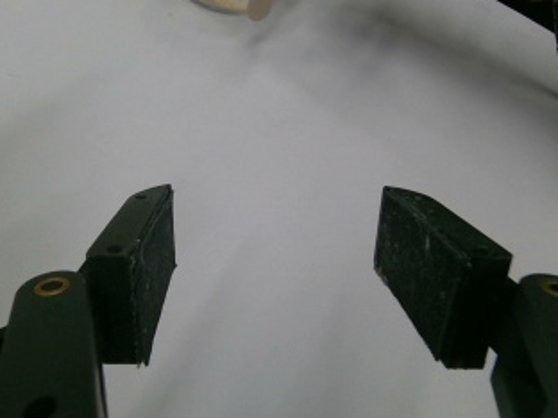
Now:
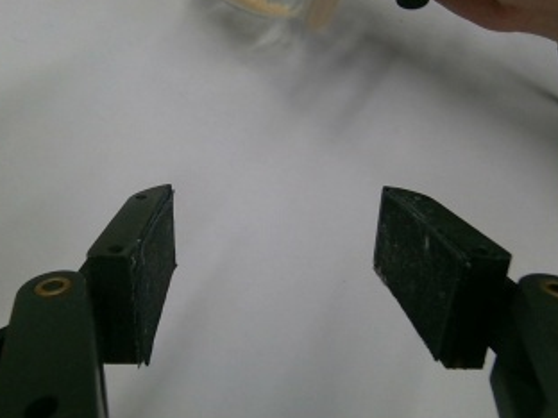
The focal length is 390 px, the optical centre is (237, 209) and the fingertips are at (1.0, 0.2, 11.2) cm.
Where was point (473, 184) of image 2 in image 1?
[468, 184]
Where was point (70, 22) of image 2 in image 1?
[65, 51]
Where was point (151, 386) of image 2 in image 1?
[162, 390]
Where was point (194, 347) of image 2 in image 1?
[200, 349]
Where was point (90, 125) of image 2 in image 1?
[86, 145]
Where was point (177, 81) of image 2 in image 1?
[174, 95]
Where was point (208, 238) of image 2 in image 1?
[208, 243]
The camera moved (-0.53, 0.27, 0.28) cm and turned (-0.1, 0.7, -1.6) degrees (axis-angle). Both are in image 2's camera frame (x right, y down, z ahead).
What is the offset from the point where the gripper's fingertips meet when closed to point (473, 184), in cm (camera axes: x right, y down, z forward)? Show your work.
Same point in image 1: (468, 184)
Lens distortion: small, but the shift is too small to rely on once the turn is undone
Depth by eye ~ 27.2 cm
Right of the camera = (x - centre x) * depth / focal length = (473 - 237) * 27.2 / 390 = 16.5 cm
Down from the camera = (y - centre y) * depth / focal length = (184 - 209) * 27.2 / 390 = -1.7 cm
Offset = (right, down, depth) - fingertips = (16.5, -1.7, 27.2) - (1.0, 0.2, 11.2) = (15.5, -1.9, 16.0) cm
If I closed now, would that point be between the fingertips? no
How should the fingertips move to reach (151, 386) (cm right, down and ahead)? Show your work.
Same point in image 1: (162, 390)
Lens distortion: small
With the camera's turn undone = (162, 390) rotated by (0.1, -0.7, 1.6) degrees = (152, 387)
Disparity in x = 152 - 151 = 1 px, too small to triangulate
Depth by eye ~ 15.8 cm
Right of the camera = (x - centre x) * depth / focal length = (151 - 237) * 15.8 / 390 = -3.5 cm
Down from the camera = (y - centre y) * depth / focal length = (386 - 209) * 15.8 / 390 = 7.2 cm
Offset = (right, down, depth) - fingertips = (-3.5, 7.2, 15.8) - (1.0, 0.2, 11.2) = (-4.5, 7.0, 4.6) cm
If I closed now, would that point be between the fingertips? no
